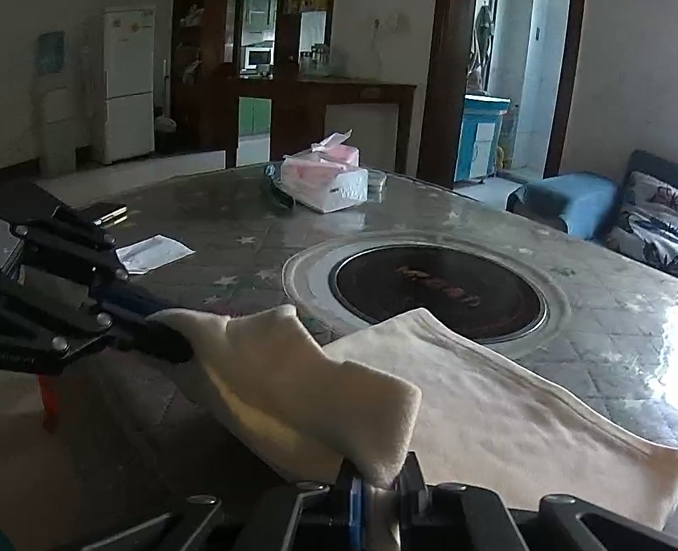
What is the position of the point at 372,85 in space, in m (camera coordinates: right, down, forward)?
(0.170, -1.090, 2.677)

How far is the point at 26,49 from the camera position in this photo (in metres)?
3.51

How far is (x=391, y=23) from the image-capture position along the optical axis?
2702mm

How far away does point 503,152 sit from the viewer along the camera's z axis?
430.9cm

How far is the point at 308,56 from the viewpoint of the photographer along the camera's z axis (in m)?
2.90

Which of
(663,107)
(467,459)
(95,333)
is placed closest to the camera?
(95,333)

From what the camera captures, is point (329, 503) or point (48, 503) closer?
point (329, 503)

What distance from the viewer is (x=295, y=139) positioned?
10.387 feet

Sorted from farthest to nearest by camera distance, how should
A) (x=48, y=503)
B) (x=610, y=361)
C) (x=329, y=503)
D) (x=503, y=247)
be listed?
(x=48, y=503) > (x=503, y=247) > (x=610, y=361) > (x=329, y=503)

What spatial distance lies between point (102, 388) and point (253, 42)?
15.682ft

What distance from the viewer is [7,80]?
3.50 m

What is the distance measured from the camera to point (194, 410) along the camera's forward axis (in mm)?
329

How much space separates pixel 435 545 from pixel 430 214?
2.323 feet

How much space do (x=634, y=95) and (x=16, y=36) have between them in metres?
4.71

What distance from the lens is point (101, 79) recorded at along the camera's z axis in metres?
3.75

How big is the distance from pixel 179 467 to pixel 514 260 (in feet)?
1.63

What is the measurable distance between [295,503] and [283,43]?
3870 millimetres

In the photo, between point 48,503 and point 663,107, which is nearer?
point 48,503

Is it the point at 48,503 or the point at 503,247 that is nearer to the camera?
the point at 503,247

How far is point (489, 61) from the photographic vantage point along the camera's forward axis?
4187 mm

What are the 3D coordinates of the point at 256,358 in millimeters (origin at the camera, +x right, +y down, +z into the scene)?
(-35, 35, 207)

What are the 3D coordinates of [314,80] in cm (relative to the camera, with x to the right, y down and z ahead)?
(-15.4, -112.3, 269.3)

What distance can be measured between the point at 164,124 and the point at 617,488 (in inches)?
192.50
